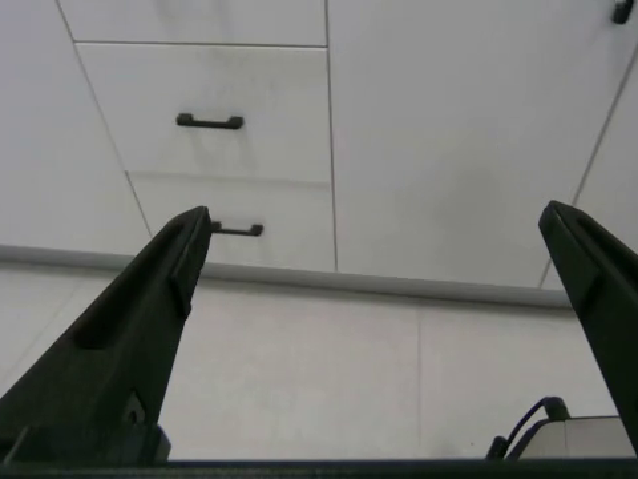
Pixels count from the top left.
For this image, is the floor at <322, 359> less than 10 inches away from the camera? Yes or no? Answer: no
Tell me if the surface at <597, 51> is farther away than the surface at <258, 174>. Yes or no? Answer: no
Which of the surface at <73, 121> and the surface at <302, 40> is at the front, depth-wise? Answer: the surface at <302, 40>
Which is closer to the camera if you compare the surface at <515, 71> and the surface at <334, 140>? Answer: the surface at <515, 71>
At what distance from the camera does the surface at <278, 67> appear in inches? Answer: 23.9 inches
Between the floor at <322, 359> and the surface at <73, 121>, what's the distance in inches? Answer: 23.1 inches
